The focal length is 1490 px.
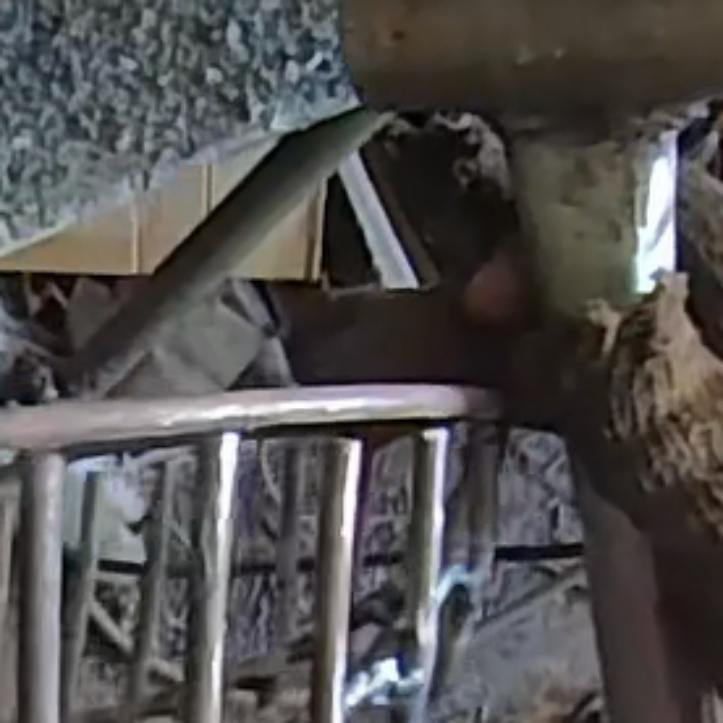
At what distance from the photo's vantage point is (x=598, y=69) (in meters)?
0.224

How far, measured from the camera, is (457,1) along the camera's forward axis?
0.225 metres

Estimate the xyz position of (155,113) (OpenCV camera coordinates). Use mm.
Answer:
(-61, -74, 441)

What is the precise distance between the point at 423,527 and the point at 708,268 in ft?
0.230

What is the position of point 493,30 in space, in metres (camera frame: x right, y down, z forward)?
(0.020, -0.050, 0.225)

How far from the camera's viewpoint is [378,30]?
23.0 cm

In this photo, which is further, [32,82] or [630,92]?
[32,82]

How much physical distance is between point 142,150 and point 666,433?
241mm

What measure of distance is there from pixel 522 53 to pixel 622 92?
16mm

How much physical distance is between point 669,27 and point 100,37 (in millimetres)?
269

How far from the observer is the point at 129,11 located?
1.481 feet

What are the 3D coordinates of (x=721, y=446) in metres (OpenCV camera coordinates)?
(0.058, 0.014, 0.240)

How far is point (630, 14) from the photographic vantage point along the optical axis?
0.217 m

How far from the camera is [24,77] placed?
446 millimetres

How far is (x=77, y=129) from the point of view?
440 mm

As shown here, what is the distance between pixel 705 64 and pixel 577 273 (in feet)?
0.153

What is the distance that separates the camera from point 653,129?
9.26 inches

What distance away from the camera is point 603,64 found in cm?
22.3
